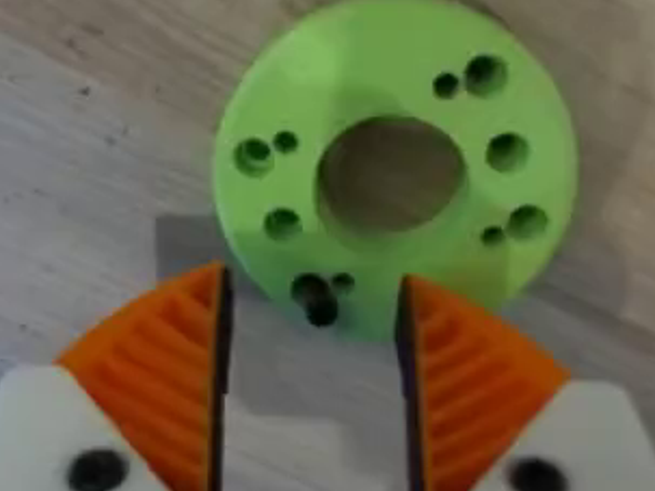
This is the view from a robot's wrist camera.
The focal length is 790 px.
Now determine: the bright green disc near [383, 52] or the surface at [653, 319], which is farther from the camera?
surface at [653, 319]
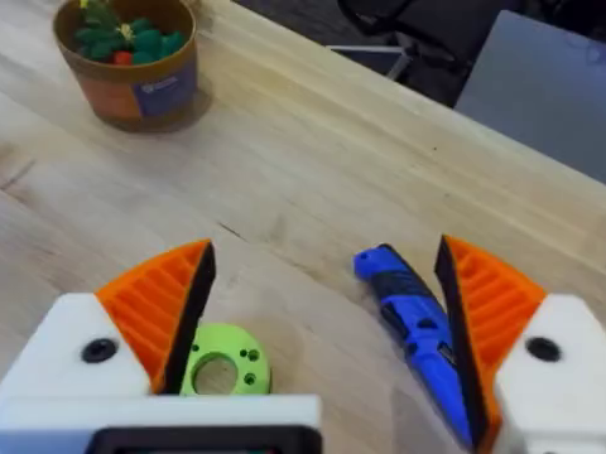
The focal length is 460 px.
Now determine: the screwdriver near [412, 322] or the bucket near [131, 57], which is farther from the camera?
bucket
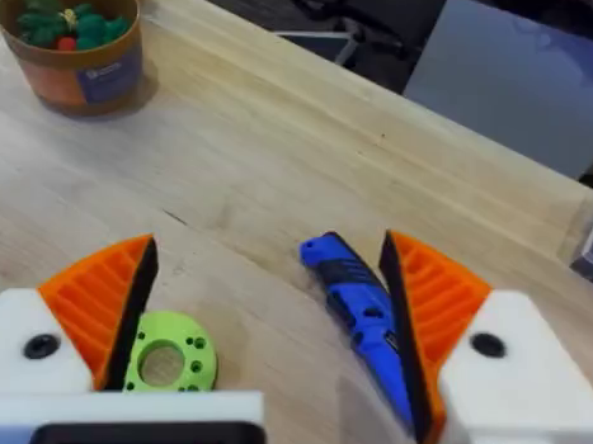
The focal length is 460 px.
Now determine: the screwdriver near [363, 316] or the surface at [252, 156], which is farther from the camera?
surface at [252, 156]
